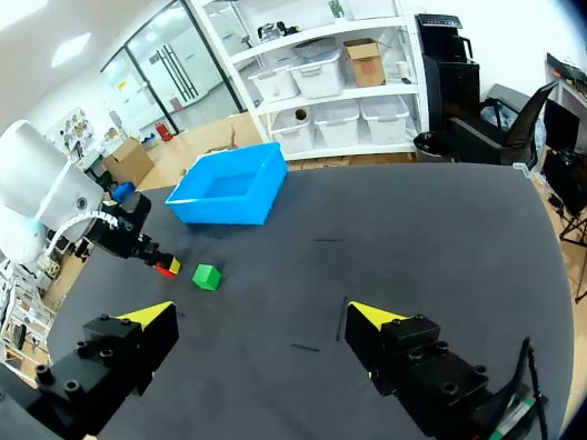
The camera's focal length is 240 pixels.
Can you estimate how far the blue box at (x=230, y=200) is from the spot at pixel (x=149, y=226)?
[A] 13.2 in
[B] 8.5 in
[A] 13.2 in
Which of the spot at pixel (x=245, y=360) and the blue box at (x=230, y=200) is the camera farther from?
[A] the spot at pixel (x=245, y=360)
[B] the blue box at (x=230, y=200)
[B] the blue box at (x=230, y=200)
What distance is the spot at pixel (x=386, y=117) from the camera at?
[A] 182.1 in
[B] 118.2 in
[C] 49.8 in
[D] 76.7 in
[C] 49.8 in
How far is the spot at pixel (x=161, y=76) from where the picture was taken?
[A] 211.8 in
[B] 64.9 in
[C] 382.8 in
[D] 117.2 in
[D] 117.2 in
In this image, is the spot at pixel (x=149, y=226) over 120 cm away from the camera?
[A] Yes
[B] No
[B] No
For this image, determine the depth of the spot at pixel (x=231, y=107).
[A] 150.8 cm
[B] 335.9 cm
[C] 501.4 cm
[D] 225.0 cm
[B] 335.9 cm
